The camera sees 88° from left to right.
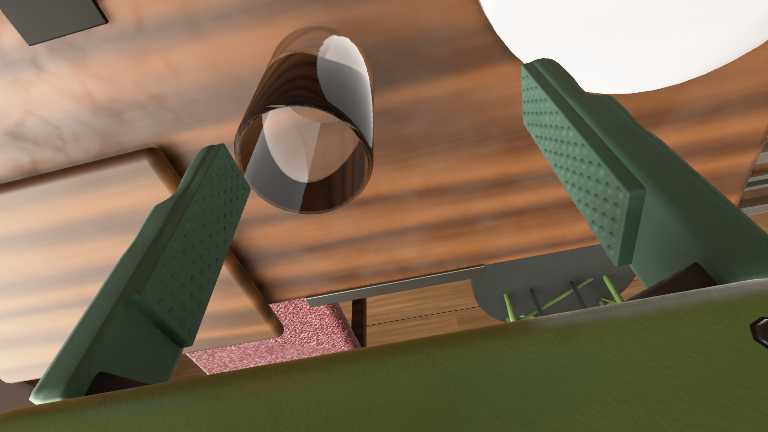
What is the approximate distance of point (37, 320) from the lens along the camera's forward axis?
1.408 ft

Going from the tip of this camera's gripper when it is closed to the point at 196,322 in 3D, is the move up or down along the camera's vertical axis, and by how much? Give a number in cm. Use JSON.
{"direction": "down", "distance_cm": 5.8}

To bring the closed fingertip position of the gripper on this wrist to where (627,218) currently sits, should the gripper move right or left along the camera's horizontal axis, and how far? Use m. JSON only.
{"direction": "right", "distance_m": 0.053}

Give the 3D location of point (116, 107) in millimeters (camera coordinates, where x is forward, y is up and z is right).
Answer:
(297, 81, -199)

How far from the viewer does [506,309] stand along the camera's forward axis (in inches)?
50.66

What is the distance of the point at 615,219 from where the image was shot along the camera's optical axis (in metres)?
0.08

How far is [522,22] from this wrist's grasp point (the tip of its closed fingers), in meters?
0.17

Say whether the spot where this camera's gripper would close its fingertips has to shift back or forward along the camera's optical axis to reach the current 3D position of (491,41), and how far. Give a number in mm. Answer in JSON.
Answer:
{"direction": "forward", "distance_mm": 132}

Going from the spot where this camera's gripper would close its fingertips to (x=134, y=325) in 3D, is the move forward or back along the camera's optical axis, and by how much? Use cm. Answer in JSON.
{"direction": "back", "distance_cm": 5.2}

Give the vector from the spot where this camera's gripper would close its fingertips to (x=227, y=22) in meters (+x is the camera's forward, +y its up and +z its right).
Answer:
(0.119, 0.097, -0.099)

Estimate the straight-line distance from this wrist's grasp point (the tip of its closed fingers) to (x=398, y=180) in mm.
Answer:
206

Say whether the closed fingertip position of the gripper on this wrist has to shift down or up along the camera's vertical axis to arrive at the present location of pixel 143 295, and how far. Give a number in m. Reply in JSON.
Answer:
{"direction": "down", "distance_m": 0.048}

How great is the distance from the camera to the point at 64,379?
0.249ft

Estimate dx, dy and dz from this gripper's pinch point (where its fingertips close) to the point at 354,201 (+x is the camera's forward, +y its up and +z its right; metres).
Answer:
(0.218, -0.017, -0.023)

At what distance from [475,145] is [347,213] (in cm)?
12.9

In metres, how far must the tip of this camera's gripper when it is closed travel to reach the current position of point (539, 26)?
0.18

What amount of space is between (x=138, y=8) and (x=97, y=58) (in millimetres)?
50

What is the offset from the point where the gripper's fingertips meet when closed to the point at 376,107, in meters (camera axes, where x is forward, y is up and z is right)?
(0.161, 0.053, -0.002)

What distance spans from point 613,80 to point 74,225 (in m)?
0.45

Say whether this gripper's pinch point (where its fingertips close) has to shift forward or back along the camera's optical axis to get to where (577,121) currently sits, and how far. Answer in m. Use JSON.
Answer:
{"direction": "back", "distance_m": 0.046}
